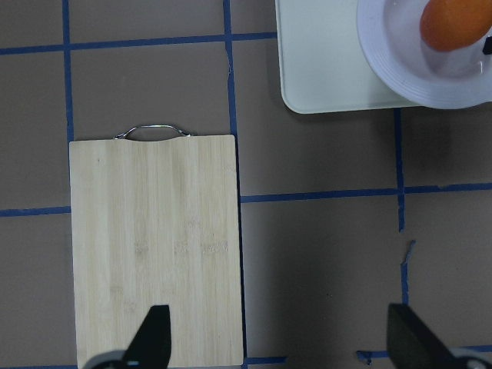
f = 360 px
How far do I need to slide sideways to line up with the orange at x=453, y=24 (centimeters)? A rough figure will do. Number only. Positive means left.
-22
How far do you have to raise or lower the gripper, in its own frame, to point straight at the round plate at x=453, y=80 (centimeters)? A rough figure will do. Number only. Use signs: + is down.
-16
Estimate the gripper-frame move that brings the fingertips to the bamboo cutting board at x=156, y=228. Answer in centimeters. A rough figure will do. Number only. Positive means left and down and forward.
(15, 5, 36)
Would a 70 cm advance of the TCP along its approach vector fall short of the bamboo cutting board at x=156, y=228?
no
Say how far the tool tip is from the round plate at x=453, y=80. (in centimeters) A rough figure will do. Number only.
42
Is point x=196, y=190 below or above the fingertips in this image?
above
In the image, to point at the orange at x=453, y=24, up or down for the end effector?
up
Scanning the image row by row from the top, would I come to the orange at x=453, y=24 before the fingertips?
yes
